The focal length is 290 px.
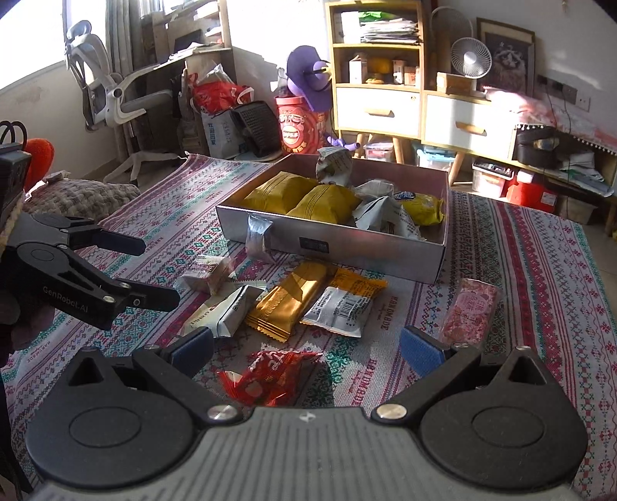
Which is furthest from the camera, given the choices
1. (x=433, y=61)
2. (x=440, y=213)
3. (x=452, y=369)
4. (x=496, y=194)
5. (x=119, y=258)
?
(x=496, y=194)

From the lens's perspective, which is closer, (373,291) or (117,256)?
(373,291)

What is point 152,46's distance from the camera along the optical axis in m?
1.597

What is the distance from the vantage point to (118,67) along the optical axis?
53.66 inches

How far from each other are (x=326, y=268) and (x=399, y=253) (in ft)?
0.226

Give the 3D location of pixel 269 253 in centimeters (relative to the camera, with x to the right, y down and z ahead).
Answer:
(-3.7, -0.9, 28.8)

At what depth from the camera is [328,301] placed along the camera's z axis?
232 millimetres

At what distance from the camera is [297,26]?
114.3 cm

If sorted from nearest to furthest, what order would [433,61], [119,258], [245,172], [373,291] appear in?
[373,291]
[119,258]
[245,172]
[433,61]

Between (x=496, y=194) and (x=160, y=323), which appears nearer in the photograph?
(x=160, y=323)

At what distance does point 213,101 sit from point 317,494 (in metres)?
1.705

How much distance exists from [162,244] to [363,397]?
1.026 ft

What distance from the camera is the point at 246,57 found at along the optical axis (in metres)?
1.407

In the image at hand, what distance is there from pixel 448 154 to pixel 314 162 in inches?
35.90

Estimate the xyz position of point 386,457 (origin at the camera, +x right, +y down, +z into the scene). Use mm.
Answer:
(15, 36, 42)

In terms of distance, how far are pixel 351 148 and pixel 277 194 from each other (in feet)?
3.362

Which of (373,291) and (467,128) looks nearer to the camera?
(373,291)

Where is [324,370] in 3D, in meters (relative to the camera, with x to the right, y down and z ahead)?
(0.013, 0.078, 0.196)

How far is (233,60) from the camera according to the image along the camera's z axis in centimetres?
145.3

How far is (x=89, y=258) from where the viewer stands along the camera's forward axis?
13.31 inches

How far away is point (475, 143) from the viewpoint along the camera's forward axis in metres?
0.927

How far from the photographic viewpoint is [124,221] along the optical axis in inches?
16.17

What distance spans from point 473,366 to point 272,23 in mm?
1788
